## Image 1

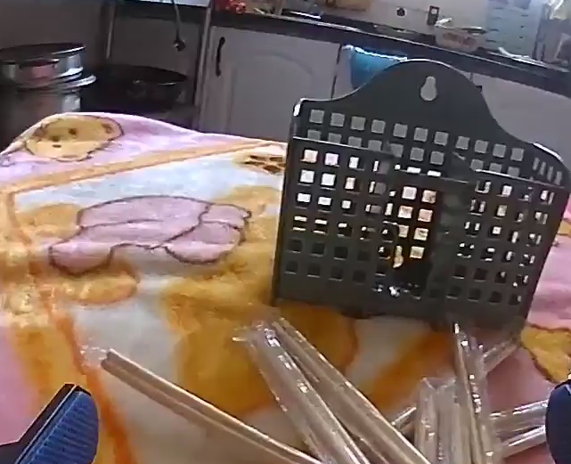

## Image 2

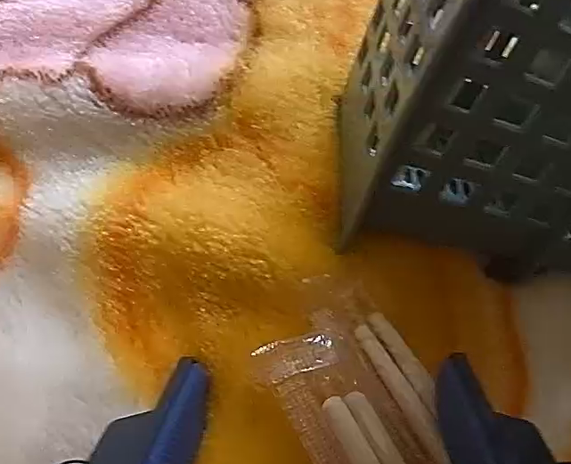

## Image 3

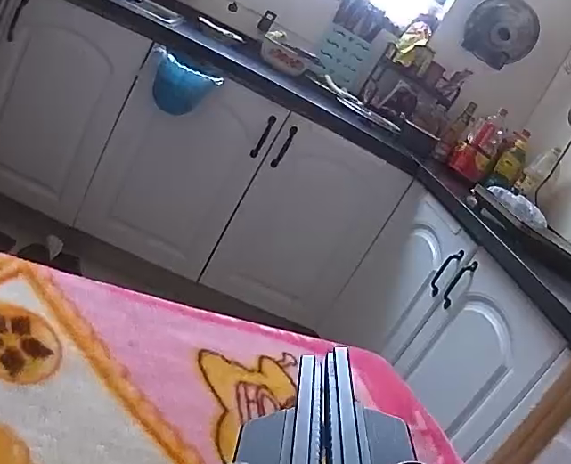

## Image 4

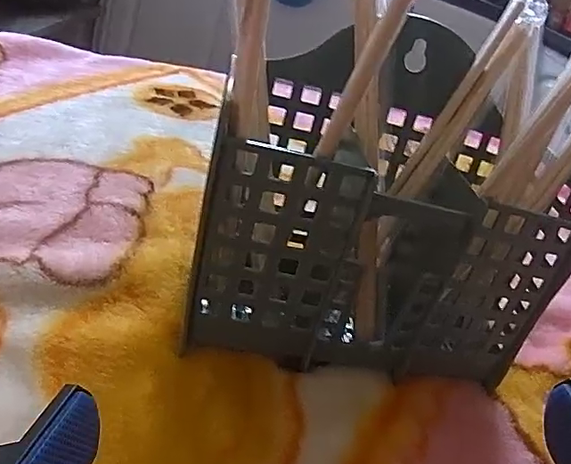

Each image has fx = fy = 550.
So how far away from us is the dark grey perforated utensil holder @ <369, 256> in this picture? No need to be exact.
9 in
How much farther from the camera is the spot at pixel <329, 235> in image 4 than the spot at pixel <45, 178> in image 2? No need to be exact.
3 in
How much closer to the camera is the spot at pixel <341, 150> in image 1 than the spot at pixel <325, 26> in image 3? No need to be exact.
62 in
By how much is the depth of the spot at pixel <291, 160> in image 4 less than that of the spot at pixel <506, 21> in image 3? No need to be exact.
66 in
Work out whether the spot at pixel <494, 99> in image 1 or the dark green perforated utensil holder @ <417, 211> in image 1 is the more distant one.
the spot at pixel <494, 99> in image 1
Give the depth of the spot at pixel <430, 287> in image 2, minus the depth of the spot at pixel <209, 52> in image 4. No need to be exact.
-55 in
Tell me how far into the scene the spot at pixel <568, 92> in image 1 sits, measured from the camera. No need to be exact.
59 in
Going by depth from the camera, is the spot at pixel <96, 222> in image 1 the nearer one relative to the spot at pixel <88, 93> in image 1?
yep
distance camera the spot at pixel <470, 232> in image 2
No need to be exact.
6 in
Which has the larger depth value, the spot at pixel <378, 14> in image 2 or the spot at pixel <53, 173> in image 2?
the spot at pixel <378, 14> in image 2
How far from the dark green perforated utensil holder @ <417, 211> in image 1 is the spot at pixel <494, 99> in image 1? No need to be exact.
55 in
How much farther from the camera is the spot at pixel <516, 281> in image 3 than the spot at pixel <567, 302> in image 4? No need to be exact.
24 in
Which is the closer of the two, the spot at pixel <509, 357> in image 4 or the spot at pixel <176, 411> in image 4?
the spot at pixel <176, 411> in image 4
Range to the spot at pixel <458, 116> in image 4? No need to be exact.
10 in
